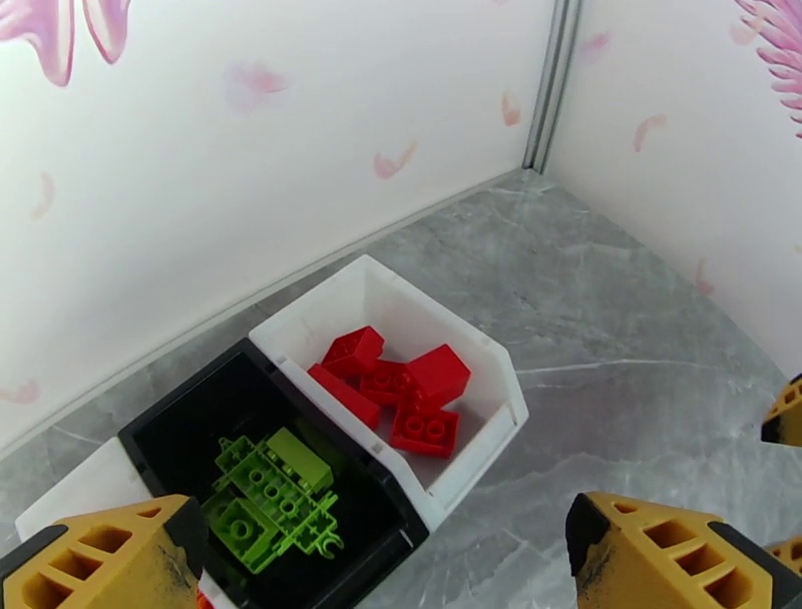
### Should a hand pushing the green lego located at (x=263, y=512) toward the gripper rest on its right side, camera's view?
no

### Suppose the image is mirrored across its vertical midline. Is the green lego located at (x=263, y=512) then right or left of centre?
right

